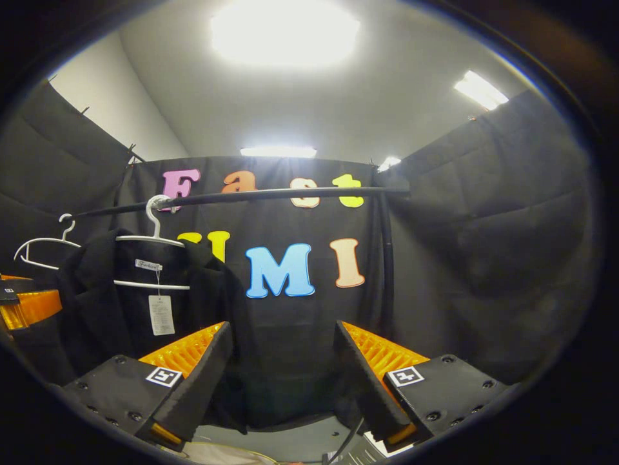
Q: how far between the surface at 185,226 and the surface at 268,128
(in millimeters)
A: Somewhere around 2218 millimeters.
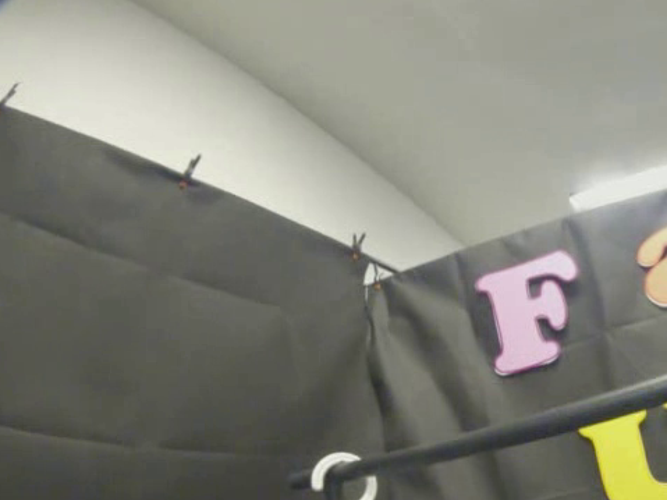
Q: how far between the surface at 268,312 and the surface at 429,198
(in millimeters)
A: Somewhere around 2161 millimeters.
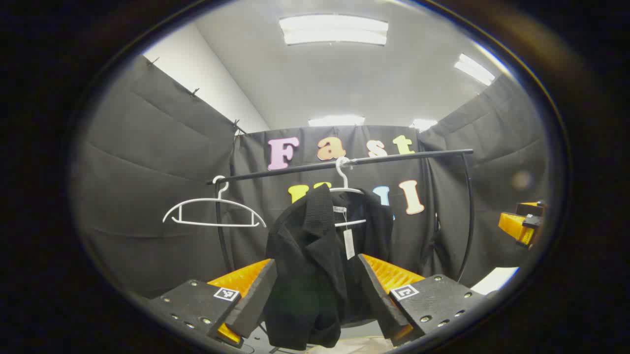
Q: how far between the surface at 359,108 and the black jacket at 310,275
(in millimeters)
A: Somewhere around 3245 millimeters.
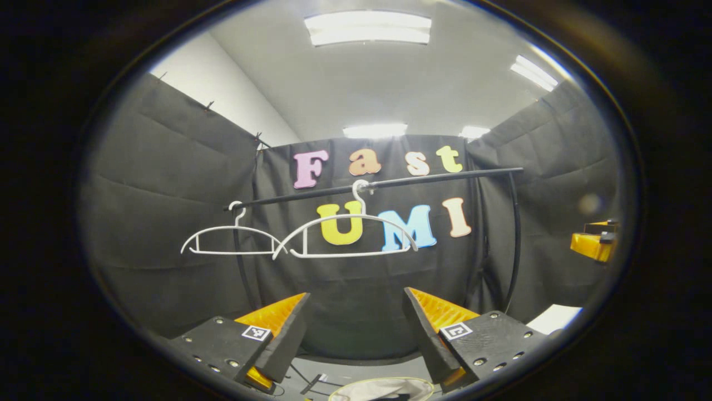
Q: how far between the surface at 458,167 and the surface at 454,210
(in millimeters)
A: Somewhere around 436 millimeters.
